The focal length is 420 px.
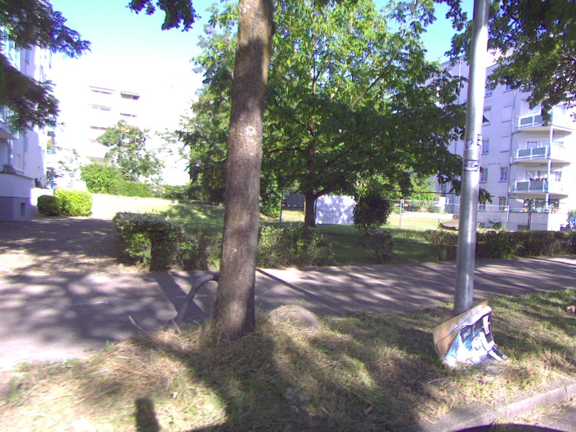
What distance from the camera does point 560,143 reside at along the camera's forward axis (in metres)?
36.9

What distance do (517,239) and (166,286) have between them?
12364 mm

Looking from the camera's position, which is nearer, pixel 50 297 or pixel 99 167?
pixel 50 297

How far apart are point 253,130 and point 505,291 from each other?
634cm

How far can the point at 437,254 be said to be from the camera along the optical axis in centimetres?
1236

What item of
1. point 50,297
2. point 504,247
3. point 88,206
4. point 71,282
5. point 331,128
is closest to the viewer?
point 50,297

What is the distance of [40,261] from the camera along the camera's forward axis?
829 centimetres

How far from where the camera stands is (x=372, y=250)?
1273cm

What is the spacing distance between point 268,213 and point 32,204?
1488 centimetres

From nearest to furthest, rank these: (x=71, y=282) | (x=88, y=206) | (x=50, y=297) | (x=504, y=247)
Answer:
1. (x=50, y=297)
2. (x=71, y=282)
3. (x=504, y=247)
4. (x=88, y=206)

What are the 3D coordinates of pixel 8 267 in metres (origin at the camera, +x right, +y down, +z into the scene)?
(-4.83, 0.86, 7.43)

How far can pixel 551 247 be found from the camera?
15538mm

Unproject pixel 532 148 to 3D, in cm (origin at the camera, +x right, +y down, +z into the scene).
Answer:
(2140, -567, 3608)

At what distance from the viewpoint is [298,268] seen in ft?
30.7

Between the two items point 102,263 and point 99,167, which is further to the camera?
point 99,167

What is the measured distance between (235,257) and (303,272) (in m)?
5.22

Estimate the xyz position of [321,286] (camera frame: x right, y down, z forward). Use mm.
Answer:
(602, 1216, 7435)

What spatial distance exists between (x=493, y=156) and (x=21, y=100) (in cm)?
4039

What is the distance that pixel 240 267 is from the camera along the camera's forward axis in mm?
3643

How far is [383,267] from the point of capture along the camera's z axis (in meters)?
10.3

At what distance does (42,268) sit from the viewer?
7664mm

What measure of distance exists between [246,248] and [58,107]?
8.05m

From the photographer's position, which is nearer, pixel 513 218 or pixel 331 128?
pixel 331 128
